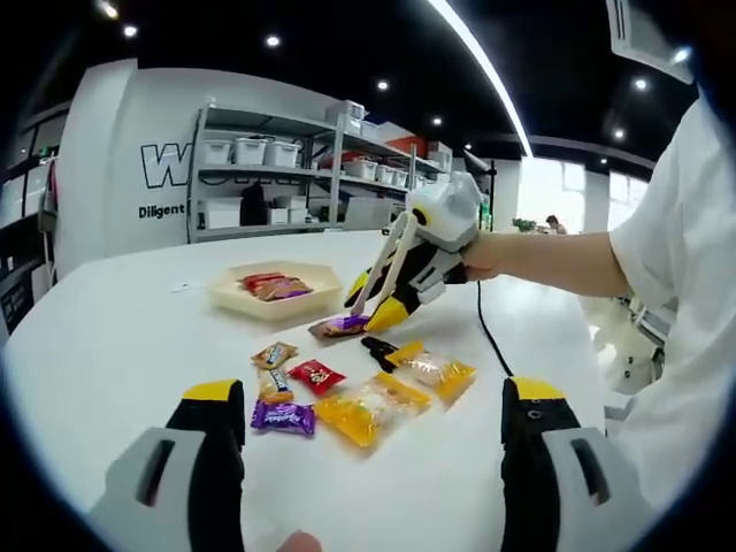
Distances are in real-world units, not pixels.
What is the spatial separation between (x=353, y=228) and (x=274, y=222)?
0.85 m

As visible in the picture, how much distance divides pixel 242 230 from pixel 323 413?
219.5cm

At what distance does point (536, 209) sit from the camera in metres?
3.98

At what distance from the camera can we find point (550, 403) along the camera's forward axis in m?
0.07

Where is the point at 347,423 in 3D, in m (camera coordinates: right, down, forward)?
(-0.016, 0.095, 0.135)

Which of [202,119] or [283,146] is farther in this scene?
[283,146]

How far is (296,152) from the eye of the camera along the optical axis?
2.04 m

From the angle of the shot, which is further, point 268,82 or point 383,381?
point 268,82

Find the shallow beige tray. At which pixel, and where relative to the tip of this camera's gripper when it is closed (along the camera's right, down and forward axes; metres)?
(236,301), offset (-0.171, -0.018, 0.149)

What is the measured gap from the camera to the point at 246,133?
1.99 meters

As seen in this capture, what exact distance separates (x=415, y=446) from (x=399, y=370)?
81 mm

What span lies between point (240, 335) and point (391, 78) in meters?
3.74

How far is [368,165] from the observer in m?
2.85

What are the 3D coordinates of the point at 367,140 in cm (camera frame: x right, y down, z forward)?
(-6.5, -166.9, 266.0)

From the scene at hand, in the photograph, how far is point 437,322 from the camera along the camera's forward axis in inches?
12.33

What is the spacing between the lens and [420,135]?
412.2 cm

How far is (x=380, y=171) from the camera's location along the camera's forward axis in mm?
3009
